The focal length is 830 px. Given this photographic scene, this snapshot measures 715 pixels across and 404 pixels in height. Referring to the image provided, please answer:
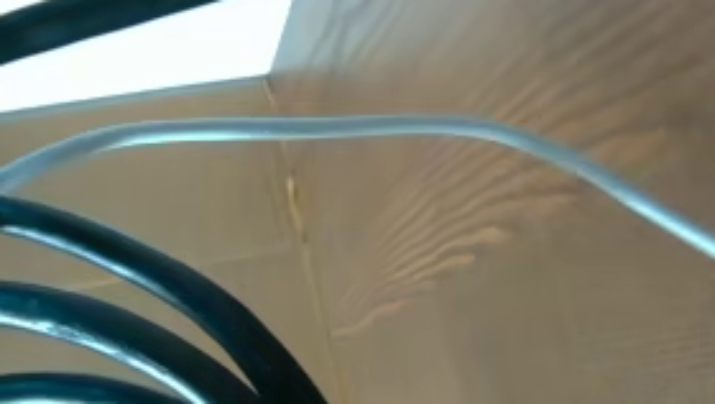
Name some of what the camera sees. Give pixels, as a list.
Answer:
- cables [154,387]

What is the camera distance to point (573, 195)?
0.43 meters

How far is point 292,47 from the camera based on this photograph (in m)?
0.92

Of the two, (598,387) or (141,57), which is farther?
(141,57)

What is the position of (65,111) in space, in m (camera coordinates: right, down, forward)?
(-0.348, -0.106, 0.987)

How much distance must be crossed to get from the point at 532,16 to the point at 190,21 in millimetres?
526

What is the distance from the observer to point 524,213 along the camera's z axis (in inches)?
19.24

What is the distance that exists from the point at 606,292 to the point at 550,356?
0.260 feet

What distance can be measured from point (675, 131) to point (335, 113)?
1.592ft

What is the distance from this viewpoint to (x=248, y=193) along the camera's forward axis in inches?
39.90

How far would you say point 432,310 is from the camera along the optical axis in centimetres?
65.1

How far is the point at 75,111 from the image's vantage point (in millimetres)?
990

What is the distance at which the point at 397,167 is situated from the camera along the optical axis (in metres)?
0.68

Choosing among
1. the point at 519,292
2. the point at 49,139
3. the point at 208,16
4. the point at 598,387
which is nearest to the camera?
the point at 598,387

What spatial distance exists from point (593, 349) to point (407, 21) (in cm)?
27.8

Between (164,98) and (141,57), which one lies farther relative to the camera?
(164,98)

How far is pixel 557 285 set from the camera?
466 mm

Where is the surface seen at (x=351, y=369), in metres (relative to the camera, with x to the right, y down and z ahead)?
(-0.008, 0.187, 0.910)
